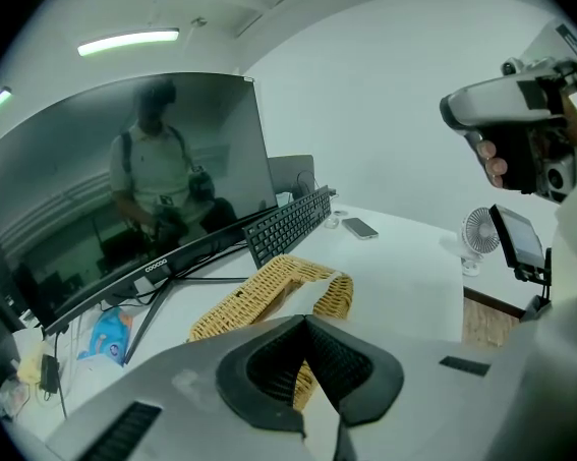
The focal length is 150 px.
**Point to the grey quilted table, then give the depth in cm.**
I don't see the grey quilted table anywhere in the frame.

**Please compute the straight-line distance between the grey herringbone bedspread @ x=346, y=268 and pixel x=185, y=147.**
I can't see the grey herringbone bedspread here.

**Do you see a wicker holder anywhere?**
yes

